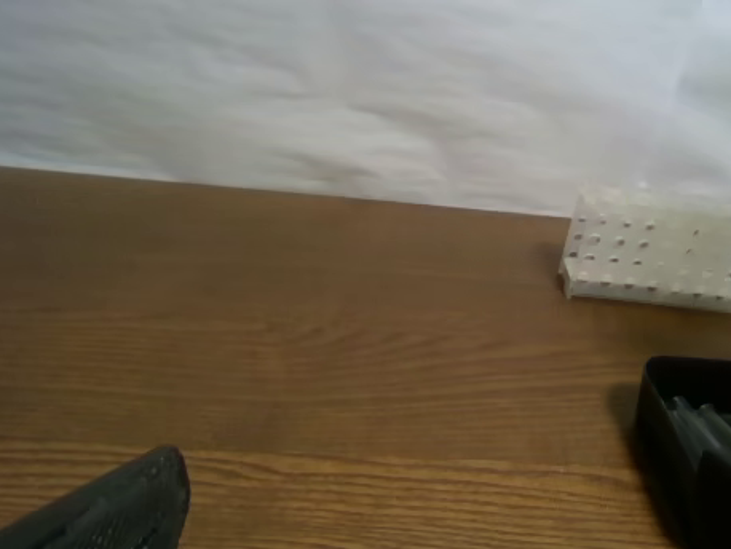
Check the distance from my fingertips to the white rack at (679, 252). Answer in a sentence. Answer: I estimate 432 millimeters.
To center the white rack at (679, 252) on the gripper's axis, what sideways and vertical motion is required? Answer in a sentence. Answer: Go 207 millimeters right and 103 millimeters down.
